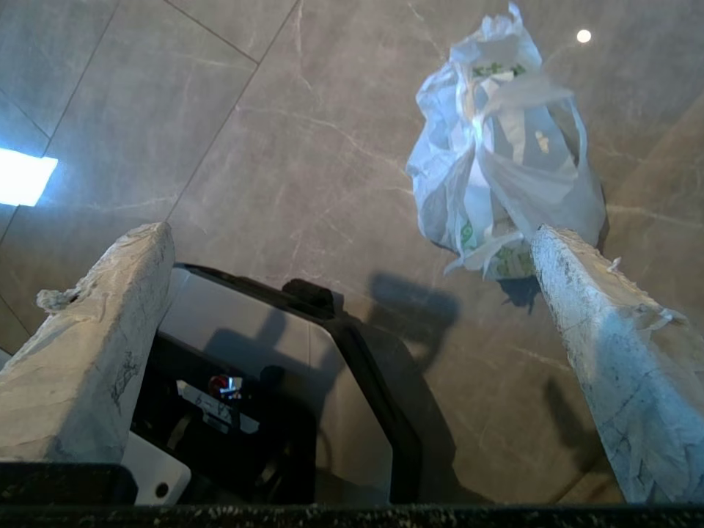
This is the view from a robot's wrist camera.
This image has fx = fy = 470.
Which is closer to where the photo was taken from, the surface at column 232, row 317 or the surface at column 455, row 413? The surface at column 232, row 317
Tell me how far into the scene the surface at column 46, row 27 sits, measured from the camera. 1113 millimeters
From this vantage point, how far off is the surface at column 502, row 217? 494 millimeters
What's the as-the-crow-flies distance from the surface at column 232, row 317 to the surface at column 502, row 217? 342 millimeters
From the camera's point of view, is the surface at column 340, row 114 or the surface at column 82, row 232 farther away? The surface at column 82, row 232
